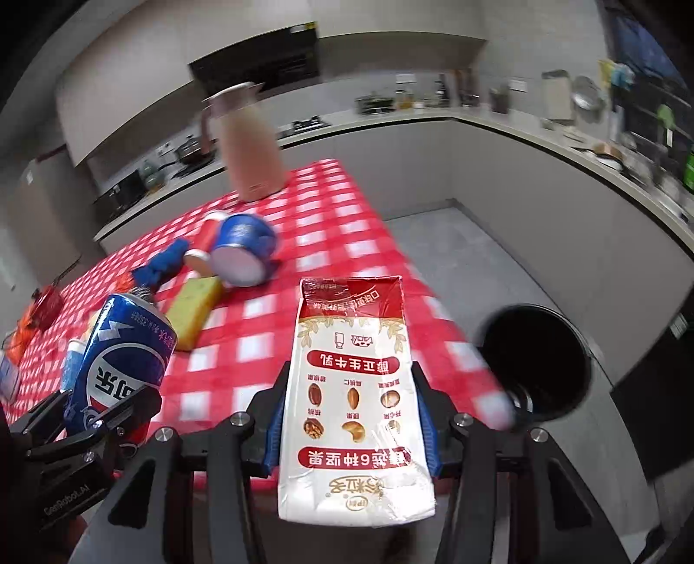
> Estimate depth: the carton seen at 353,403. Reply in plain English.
Relative to the camera, the carton seen at 353,403 sits at a depth of 0.089 m.
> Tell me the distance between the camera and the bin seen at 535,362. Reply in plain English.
From the lens, the bin seen at 535,362 is about 0.465 m away.
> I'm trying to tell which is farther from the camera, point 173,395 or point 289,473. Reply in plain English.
In this photo, of point 173,395 and point 289,473, the more distant one is point 173,395.
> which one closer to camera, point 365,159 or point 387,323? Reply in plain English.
Of the two, point 365,159 and point 387,323, the one nearest the camera is point 387,323.
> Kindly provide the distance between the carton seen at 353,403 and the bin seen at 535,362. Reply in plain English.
Going straight from the carton seen at 353,403 to the bin seen at 535,362 covers 0.561 m.
